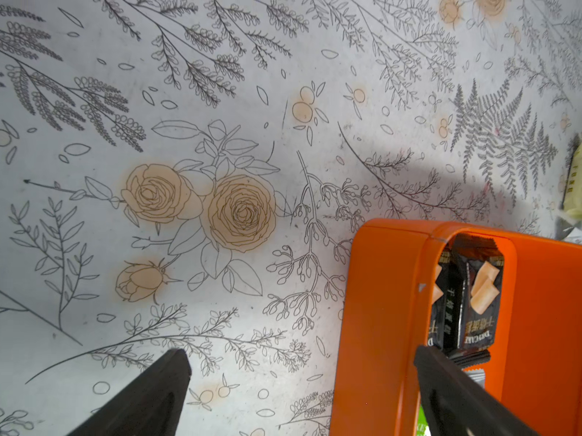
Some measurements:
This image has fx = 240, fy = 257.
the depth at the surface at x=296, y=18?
5.5 inches
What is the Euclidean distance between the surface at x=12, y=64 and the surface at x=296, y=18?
5.1 inches
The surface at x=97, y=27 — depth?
4.2 inches
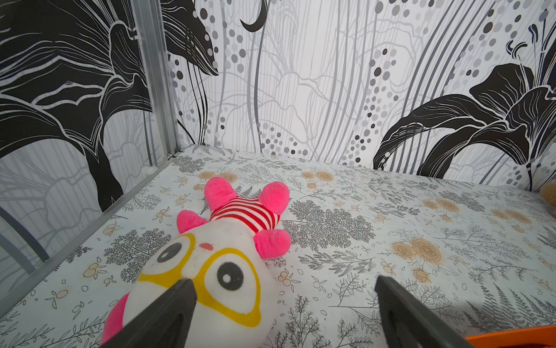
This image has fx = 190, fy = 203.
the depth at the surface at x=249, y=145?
20.2 inches
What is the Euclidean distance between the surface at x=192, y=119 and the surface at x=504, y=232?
27.5 inches
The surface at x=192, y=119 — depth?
19.3 inches
